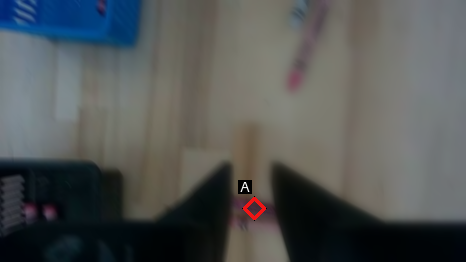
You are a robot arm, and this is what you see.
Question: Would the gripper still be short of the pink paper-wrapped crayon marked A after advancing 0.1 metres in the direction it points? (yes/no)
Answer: No

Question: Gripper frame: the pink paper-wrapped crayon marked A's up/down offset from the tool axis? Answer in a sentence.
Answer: Aligning the fingers with the pink paper-wrapped crayon marked A, as seen in the wrist camera, takes a vertical move of 0.068 metres down.

